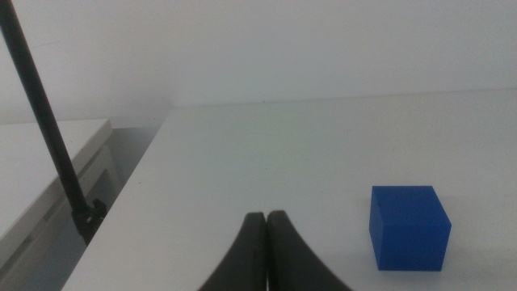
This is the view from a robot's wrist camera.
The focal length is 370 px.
Question: Ignore everything else; how wide is the blue cube near (409, 226)?
1. 67 mm
2. 39 mm
Answer: 1. 67 mm

Question: Which is nearest the camera out of the blue cube near (409, 226) and the thin black pole near (48, 130)?
1. the blue cube
2. the thin black pole
Answer: 1. the blue cube

Question: How far apart, point to point, are the thin black pole near (48, 130) and the blue cube near (409, 226)?
1. 121 mm
2. 380 mm
3. 214 mm
4. 674 mm
Answer: 2. 380 mm

